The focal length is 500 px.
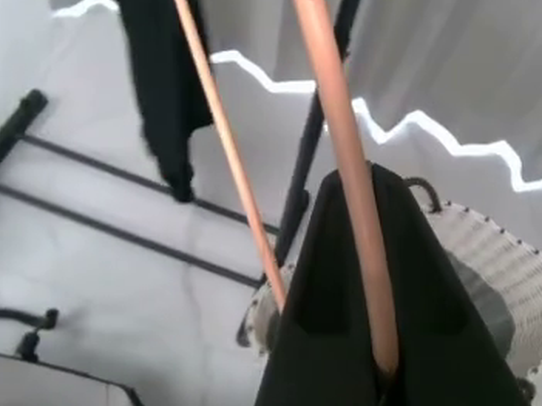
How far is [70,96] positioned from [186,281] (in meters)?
0.588

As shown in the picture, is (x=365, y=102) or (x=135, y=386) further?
(x=365, y=102)

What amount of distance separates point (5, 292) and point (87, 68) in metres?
0.618

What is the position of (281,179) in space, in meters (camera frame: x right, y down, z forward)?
(0.030, -0.061, 1.303)

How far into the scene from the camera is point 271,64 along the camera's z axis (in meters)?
1.464

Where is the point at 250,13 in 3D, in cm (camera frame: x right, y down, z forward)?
(-5.7, -55.3, 144.9)

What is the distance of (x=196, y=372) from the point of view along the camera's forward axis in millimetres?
1096

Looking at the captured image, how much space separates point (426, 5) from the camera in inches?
45.93

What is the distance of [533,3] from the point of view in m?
1.072

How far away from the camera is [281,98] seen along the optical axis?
141.5 cm

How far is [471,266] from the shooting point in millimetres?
920

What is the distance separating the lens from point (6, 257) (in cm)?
115.0

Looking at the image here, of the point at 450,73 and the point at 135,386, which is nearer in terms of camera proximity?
the point at 135,386

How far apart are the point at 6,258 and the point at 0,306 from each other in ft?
0.348

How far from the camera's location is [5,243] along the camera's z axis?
1163mm

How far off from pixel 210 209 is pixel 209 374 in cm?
38.5

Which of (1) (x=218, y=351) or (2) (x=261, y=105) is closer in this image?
(1) (x=218, y=351)

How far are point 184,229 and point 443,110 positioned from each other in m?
0.828

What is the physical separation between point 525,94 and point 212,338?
103.8 centimetres

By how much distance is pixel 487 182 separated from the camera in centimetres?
137.2

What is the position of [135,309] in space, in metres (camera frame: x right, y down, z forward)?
(-0.297, 0.234, 1.136)
